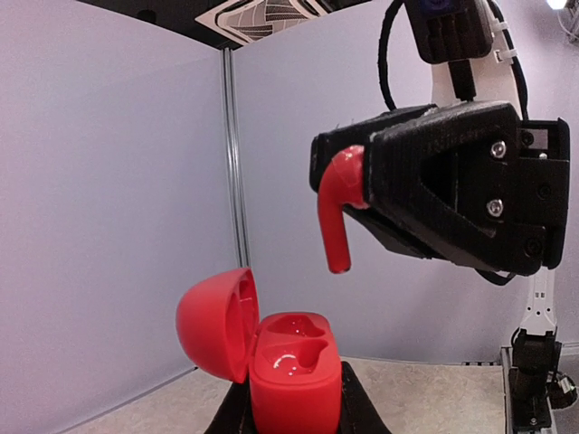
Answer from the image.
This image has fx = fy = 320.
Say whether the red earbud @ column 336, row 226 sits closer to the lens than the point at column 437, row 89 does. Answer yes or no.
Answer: Yes.
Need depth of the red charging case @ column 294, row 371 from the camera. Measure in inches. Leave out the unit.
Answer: 2.7
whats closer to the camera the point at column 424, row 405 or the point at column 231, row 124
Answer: point at column 424, row 405
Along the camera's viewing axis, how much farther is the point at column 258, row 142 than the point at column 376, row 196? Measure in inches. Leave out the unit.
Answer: 33.9
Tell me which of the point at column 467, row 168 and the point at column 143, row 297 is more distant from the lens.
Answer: point at column 143, row 297
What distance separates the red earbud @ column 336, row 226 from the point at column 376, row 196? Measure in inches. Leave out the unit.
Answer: 0.5
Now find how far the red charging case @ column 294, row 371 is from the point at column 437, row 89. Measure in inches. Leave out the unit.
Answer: 5.9
